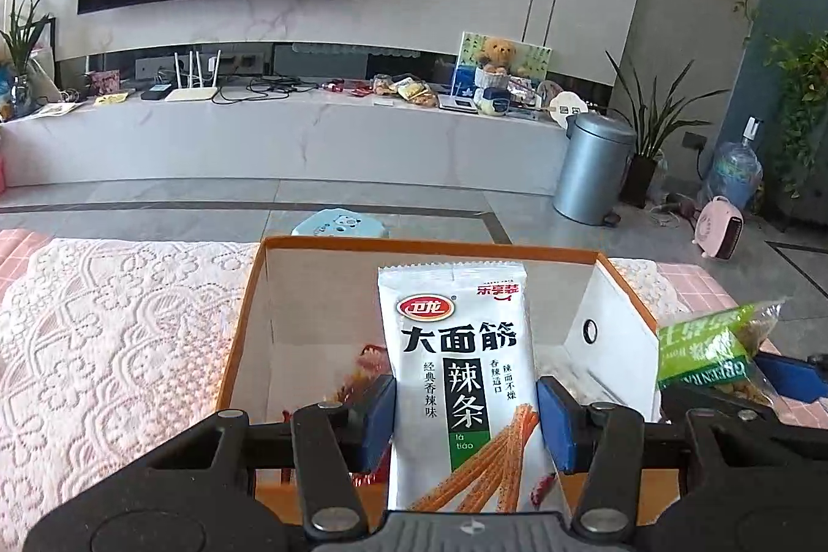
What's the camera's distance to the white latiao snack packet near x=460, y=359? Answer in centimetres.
Approximately 15.2 centimetres.

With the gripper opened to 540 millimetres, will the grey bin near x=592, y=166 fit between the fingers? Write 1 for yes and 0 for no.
1

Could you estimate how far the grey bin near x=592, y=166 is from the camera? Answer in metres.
Around 1.604 metres.

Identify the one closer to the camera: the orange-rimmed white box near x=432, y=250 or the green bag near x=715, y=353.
The green bag is closer to the camera.

